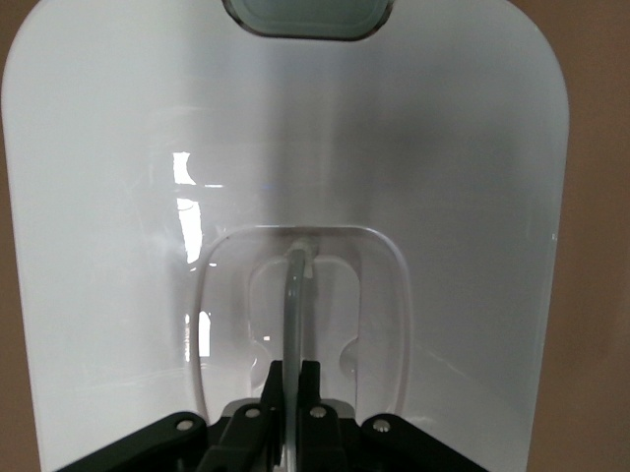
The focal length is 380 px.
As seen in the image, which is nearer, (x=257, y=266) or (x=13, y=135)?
(x=257, y=266)

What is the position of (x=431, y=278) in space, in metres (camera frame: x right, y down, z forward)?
(0.054, 0.018, 0.181)

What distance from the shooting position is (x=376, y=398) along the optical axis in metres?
0.182

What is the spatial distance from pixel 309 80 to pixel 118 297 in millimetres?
128

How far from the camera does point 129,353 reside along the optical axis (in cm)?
17.5

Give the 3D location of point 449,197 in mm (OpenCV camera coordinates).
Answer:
(61, -20, 177)

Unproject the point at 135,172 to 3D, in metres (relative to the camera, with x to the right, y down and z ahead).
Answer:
(-0.080, -0.030, 0.166)

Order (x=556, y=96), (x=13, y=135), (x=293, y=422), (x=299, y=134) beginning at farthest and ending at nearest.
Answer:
1. (x=556, y=96)
2. (x=13, y=135)
3. (x=299, y=134)
4. (x=293, y=422)

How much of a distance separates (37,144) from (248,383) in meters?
0.176

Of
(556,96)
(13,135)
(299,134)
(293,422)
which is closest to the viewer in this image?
(293,422)

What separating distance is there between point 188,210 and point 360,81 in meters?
0.093

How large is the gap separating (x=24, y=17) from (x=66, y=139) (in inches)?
2.39

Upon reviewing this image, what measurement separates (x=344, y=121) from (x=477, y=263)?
3.68 inches

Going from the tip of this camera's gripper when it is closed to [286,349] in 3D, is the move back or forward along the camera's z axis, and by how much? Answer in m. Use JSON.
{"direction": "back", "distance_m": 0.040}

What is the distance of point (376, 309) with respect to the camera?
177 mm

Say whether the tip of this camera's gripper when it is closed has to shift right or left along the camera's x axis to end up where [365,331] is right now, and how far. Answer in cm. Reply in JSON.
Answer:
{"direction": "right", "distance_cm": 3.2}

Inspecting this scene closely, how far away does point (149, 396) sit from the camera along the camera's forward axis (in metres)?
0.177

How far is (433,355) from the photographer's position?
185mm

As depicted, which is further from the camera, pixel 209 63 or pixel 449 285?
pixel 449 285

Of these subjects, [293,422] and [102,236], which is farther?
[102,236]

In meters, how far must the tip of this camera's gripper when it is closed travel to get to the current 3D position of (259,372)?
0.020

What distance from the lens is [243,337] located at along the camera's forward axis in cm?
17.3

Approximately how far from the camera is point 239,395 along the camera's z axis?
17.6cm

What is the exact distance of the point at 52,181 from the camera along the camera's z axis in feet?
0.709

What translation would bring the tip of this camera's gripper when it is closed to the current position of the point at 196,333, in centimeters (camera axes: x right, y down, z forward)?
(-4.5, -1.9, 0.9)

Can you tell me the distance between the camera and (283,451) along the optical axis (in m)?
0.138

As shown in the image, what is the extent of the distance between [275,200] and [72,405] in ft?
0.630
